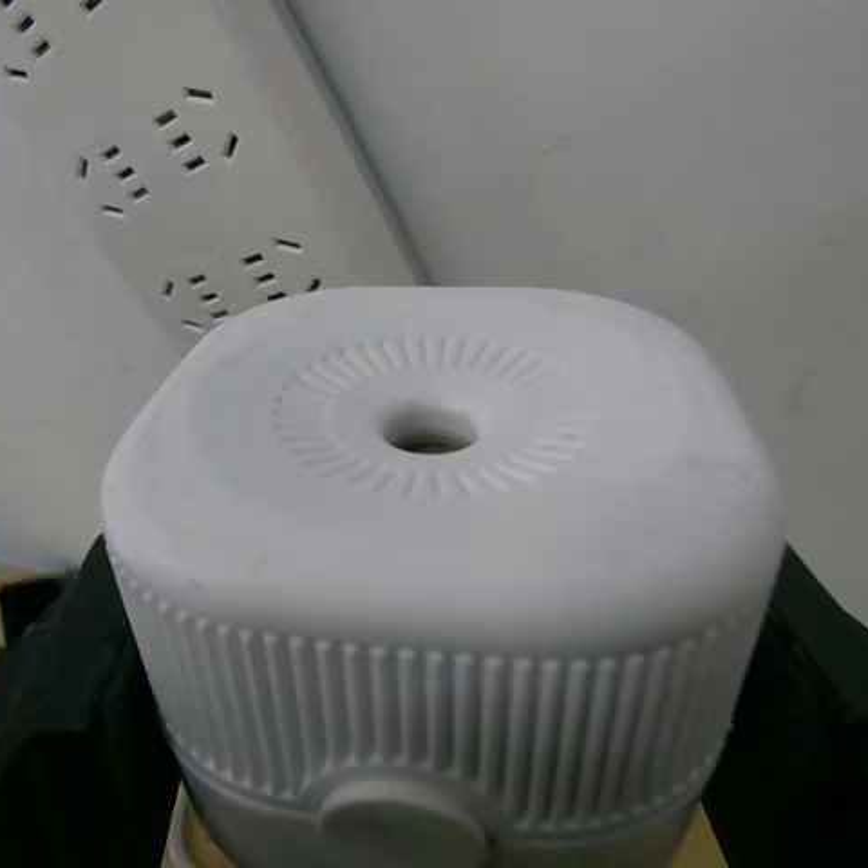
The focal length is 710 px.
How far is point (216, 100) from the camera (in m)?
0.175
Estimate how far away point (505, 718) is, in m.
0.054
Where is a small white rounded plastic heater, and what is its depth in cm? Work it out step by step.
Pixel: (445, 541)
Edge pixels: (118, 577), (773, 577)
Size in pixels = 773 - 118 = 655 px
True size ≈ 5.3 cm
Distance from the camera = focal length * true size / size in pixels = 710 * 5.3 / 655 = 5.7 cm
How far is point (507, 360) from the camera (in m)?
0.072
